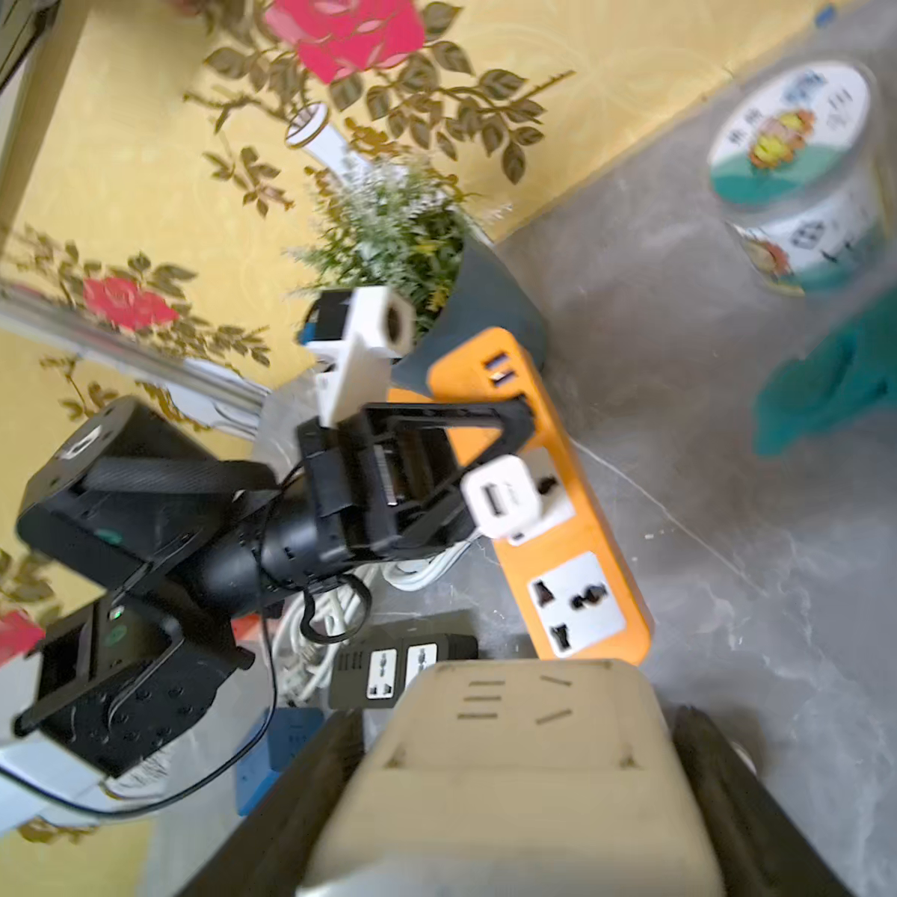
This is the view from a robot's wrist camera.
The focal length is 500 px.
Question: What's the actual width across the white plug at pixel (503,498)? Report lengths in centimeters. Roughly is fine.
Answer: 3

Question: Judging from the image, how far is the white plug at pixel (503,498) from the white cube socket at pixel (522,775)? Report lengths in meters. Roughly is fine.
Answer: 0.12

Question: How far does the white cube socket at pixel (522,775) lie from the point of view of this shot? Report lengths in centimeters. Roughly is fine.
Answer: 7

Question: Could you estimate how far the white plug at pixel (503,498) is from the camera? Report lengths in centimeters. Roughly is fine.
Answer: 19

